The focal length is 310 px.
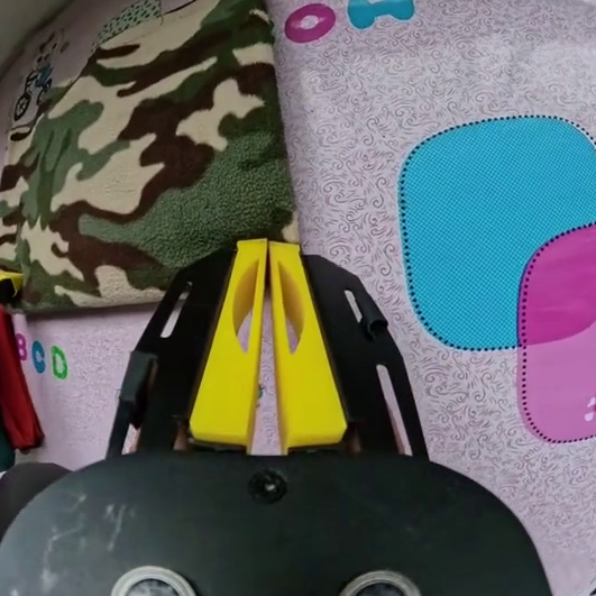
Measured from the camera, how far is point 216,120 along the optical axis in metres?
0.197

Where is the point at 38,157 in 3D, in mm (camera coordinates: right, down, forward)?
(-323, -162, 279)

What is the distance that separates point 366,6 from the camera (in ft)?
0.570

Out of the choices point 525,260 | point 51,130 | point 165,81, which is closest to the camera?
point 525,260

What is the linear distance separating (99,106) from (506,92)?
0.358 metres

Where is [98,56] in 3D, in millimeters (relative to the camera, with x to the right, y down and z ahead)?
(-218, -255, 230)

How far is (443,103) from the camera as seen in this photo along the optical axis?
17.0cm

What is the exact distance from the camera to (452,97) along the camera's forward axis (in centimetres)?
16.7

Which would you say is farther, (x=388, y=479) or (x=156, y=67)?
(x=156, y=67)

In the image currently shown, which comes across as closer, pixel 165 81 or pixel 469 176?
pixel 469 176

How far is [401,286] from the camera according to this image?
19.5 centimetres

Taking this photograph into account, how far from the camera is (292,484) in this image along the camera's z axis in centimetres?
5.1

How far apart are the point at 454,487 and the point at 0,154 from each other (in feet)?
2.413

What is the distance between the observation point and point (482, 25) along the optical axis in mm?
149

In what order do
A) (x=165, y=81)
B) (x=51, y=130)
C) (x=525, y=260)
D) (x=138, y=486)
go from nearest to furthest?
(x=138, y=486) < (x=525, y=260) < (x=165, y=81) < (x=51, y=130)

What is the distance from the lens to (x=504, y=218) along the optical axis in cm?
16.8

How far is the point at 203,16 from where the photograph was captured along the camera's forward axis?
196mm

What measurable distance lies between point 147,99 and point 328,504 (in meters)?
0.299

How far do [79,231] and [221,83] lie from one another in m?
0.192

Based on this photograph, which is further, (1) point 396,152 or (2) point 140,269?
(2) point 140,269

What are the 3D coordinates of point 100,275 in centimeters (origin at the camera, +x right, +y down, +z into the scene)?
(-17.4, -1.5, 24.4)

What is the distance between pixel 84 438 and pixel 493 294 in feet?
1.423

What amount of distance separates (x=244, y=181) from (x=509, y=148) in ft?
0.574
